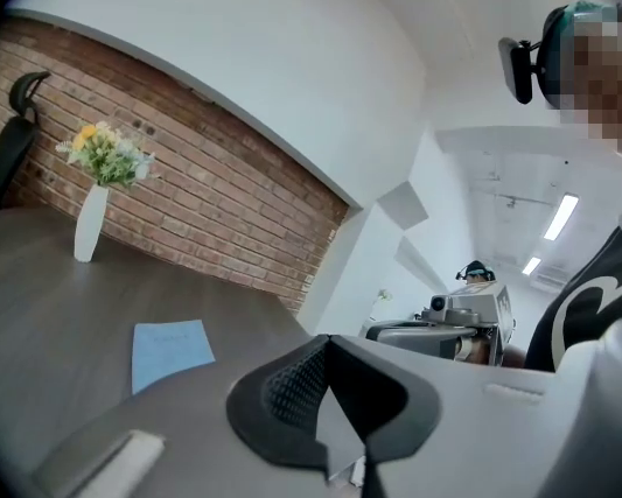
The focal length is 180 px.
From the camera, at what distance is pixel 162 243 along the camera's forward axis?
0.622 m

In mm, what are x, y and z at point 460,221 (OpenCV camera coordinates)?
(1959, -382, 1852)

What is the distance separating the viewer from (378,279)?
3.640ft

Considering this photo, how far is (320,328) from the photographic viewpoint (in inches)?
36.95

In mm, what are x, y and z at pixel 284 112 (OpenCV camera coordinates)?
(-119, -561, 622)

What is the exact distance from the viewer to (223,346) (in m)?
0.378

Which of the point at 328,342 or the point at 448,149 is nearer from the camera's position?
the point at 328,342

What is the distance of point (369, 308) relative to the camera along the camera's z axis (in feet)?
3.724

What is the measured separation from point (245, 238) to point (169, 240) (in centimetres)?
33.0

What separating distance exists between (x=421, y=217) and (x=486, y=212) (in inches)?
99.30

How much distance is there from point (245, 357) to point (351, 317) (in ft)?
2.685

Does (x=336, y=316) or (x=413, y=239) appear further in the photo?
(x=413, y=239)

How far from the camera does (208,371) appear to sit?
284 millimetres

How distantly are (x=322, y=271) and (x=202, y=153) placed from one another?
0.854 m

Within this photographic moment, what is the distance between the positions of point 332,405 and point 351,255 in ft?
2.316

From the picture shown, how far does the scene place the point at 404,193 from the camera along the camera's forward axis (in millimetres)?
867

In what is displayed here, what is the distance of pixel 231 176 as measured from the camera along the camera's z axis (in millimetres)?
712

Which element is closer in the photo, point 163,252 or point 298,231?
point 163,252

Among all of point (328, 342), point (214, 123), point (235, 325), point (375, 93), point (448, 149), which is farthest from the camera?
point (448, 149)

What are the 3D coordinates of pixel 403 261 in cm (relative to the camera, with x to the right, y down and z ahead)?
(91.1, 12.7, 160.2)

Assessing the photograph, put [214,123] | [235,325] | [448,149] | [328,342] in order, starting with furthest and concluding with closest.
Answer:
[448,149]
[214,123]
[235,325]
[328,342]

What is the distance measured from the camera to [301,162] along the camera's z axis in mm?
784

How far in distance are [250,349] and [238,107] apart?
815mm
